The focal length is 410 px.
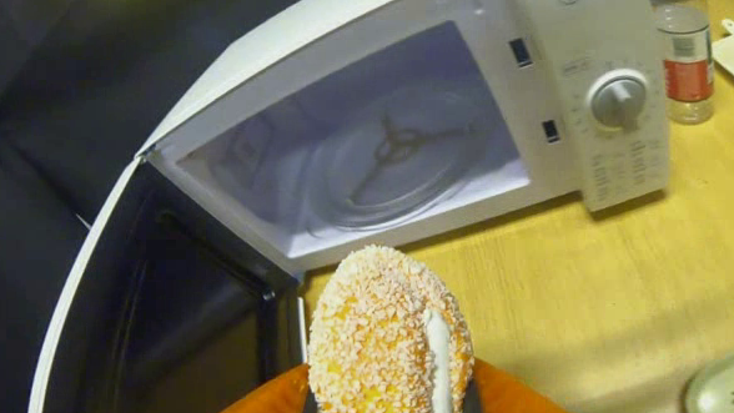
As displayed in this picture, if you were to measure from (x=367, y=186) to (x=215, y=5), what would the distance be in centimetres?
42.2

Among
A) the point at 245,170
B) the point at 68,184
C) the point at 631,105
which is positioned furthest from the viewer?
the point at 68,184

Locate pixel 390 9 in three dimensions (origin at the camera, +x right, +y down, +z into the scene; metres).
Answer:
(0.012, -0.129, 0.205)

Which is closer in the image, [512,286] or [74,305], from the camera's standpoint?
[74,305]

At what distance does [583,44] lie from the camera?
0.179m

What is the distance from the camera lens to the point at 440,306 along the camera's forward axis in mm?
126

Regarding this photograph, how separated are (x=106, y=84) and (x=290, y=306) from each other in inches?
22.76

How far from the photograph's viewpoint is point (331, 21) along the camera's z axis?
0.236 meters

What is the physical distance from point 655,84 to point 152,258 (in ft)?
1.270

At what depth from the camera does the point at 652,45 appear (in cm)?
17.2

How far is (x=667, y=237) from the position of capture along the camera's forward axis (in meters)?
0.250

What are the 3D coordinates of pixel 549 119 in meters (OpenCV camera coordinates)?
(0.133, -0.072, 0.264)

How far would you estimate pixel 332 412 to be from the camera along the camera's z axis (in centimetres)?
10.7

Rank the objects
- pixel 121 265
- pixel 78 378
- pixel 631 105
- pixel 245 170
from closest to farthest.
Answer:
1. pixel 78 378
2. pixel 631 105
3. pixel 121 265
4. pixel 245 170

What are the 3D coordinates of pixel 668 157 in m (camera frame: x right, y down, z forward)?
(0.227, -0.041, 0.237)

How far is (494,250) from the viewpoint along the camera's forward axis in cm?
34.0

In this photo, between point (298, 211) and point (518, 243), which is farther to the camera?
point (298, 211)

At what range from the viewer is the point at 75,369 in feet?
0.537

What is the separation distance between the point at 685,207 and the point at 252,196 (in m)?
0.419

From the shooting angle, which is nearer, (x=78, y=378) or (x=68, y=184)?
(x=78, y=378)

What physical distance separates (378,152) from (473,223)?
0.514ft

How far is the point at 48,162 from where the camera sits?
68.1 centimetres

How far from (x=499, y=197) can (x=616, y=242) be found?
112 millimetres
